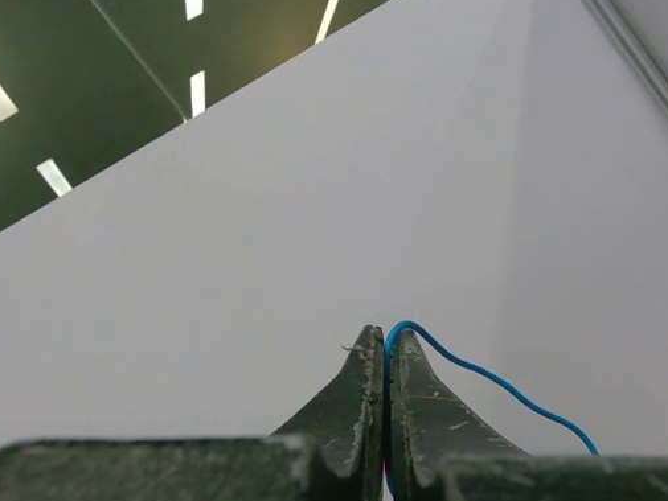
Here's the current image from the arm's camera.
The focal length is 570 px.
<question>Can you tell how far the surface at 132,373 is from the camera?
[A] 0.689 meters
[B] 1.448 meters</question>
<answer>A</answer>
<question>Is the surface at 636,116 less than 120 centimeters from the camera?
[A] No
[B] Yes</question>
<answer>B</answer>
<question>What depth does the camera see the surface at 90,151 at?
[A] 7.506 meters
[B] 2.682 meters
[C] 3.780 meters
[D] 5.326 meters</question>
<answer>B</answer>
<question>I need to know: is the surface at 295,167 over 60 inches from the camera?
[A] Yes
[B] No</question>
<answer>B</answer>
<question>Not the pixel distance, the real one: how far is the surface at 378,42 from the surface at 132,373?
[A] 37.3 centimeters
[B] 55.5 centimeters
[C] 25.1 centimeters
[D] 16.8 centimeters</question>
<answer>B</answer>
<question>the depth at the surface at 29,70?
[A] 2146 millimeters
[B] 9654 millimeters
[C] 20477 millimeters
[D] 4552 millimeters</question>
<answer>A</answer>
